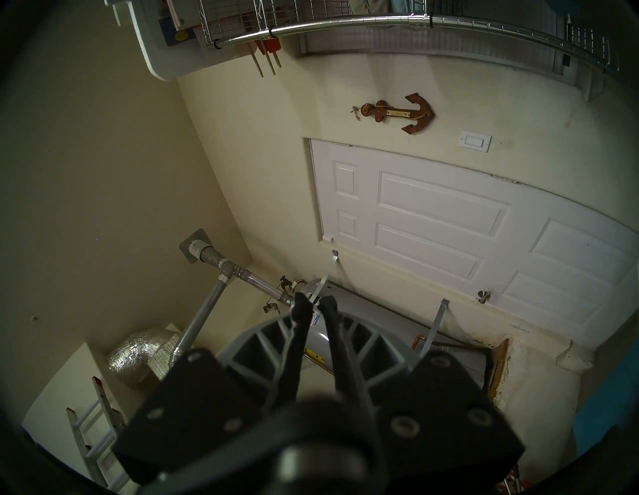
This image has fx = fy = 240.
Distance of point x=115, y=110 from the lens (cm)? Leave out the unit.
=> 134
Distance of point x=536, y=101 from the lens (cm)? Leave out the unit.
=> 63
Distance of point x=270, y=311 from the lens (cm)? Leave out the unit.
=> 246
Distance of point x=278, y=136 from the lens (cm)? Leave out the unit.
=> 144
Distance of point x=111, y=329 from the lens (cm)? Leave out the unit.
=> 179
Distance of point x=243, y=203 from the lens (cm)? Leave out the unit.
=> 225
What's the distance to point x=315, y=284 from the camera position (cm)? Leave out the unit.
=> 197
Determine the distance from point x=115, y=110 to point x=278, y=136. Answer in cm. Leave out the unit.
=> 114
